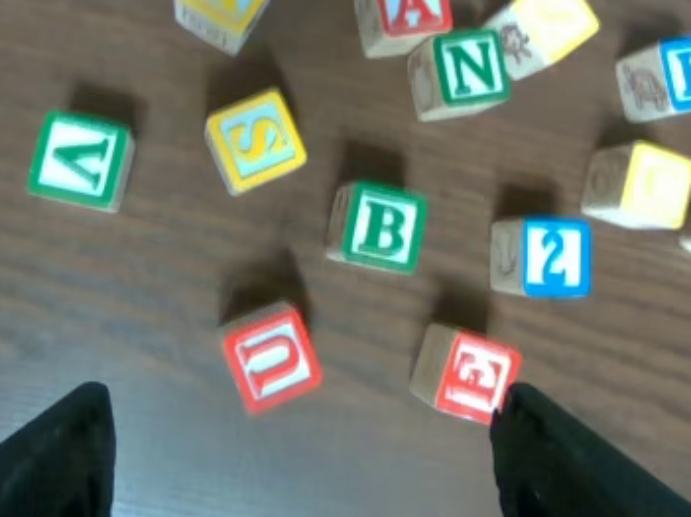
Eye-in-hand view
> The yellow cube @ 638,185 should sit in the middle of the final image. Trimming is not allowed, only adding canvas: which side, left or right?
right
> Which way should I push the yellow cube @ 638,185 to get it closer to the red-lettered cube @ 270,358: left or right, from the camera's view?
left
